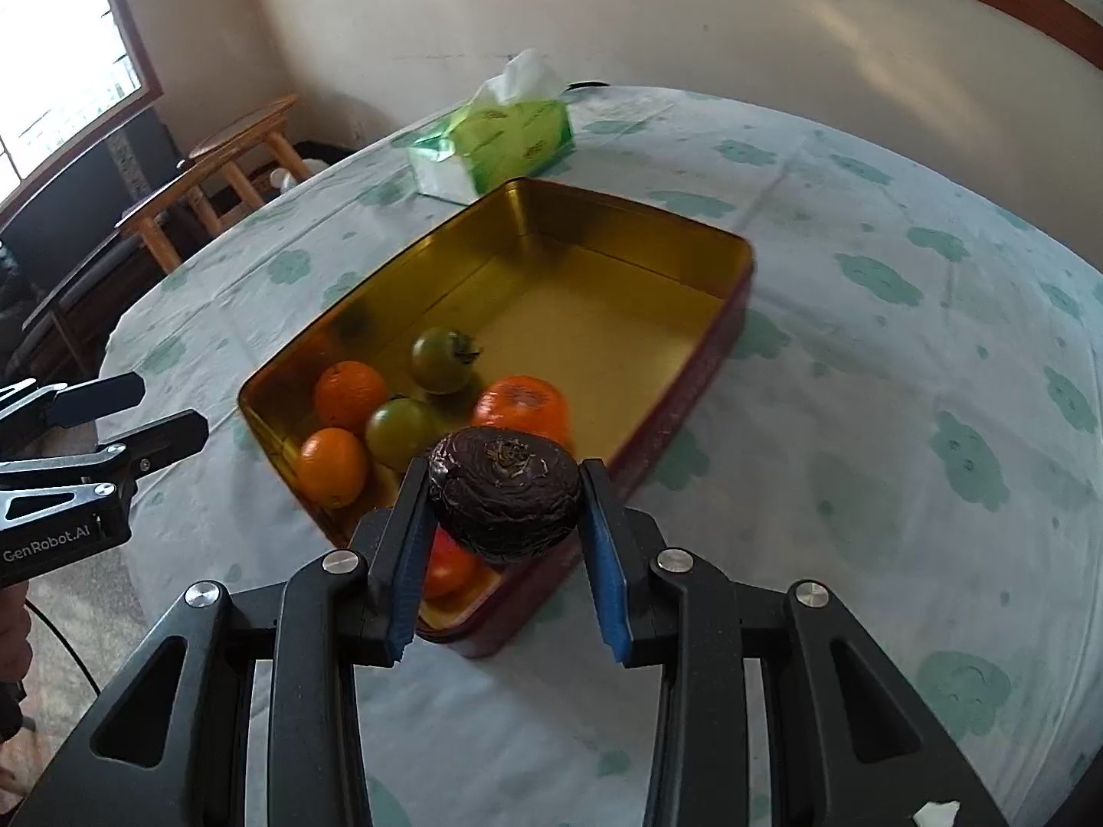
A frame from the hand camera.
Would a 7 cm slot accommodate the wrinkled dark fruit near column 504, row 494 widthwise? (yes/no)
Yes.

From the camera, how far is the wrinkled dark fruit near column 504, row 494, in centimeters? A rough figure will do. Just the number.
10

